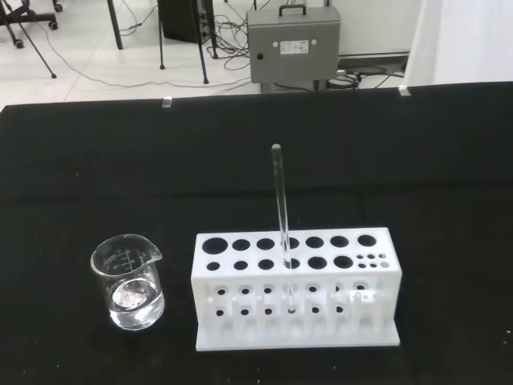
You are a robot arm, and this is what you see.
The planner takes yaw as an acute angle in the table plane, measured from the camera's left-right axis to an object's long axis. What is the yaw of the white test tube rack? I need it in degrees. ~0°
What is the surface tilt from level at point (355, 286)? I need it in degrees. ~82°
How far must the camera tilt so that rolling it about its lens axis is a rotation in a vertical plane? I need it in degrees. ~38°
